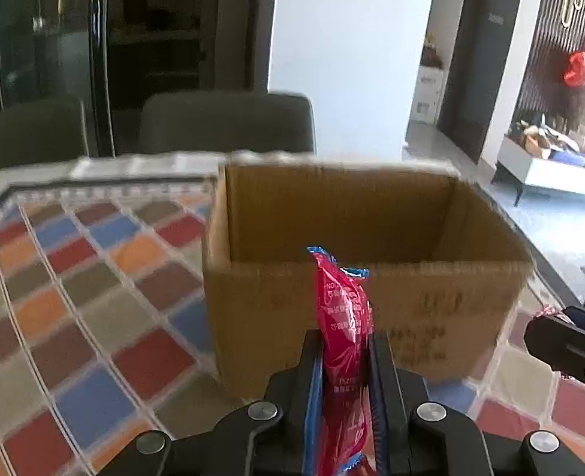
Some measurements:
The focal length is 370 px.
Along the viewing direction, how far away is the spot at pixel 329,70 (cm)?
133.0
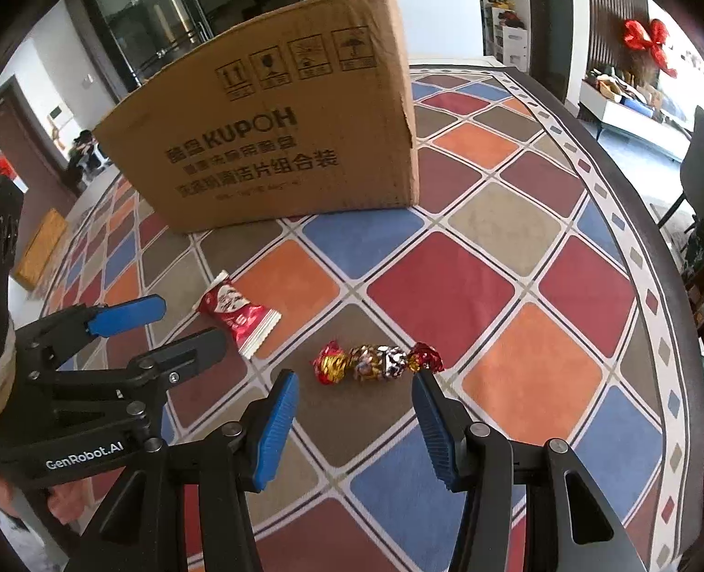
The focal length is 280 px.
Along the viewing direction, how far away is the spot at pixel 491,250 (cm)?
16.4
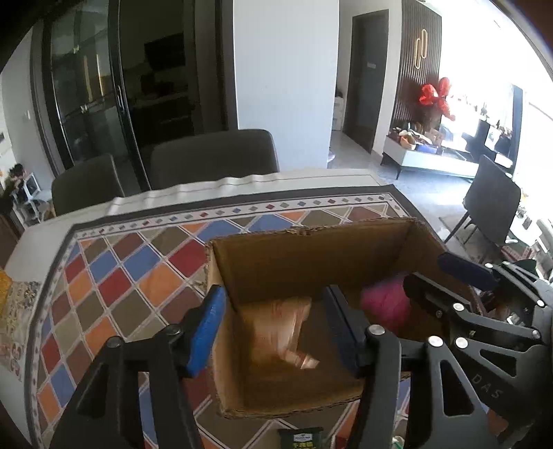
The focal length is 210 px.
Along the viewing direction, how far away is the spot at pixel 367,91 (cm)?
233.8
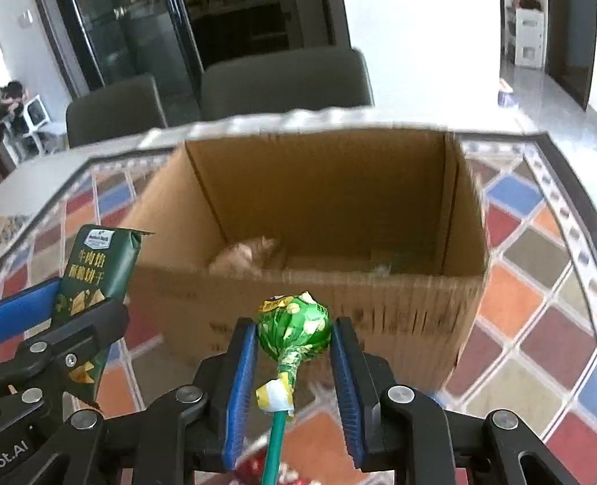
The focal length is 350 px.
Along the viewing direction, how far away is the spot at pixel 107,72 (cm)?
160.8
